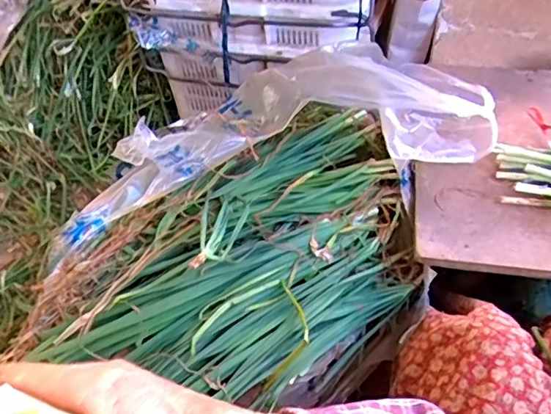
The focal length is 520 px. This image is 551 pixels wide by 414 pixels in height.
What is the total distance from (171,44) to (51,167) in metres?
0.47

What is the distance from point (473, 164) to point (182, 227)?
1.298 ft

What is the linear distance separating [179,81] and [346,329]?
84.4 cm

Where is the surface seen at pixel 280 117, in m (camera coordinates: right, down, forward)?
(0.008, -0.138, 0.794)

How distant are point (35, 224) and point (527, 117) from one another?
1.06 m

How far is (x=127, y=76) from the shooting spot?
4.425 ft

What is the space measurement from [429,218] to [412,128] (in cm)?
14.9

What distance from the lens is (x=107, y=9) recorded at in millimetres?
1370

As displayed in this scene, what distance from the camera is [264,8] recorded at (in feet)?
3.38

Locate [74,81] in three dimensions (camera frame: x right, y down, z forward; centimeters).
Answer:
(-53.1, -33.0, 136.5)

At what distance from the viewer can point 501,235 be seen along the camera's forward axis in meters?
0.59

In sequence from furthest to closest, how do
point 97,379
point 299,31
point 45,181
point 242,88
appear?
point 45,181
point 299,31
point 242,88
point 97,379

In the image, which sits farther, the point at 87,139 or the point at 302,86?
the point at 87,139

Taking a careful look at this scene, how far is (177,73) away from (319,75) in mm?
560

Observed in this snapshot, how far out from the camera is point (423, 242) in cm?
58.0

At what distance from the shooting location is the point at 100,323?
1.698 feet

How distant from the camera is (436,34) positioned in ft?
3.89

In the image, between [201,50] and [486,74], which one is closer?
[486,74]

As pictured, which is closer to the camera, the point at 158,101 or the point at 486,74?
the point at 486,74

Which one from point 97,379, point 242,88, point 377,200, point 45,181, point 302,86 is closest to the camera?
point 97,379

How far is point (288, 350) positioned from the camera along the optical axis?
0.51 meters

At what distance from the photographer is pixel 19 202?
4.158ft

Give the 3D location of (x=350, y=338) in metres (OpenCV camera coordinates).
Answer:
(0.082, 0.144, 0.567)
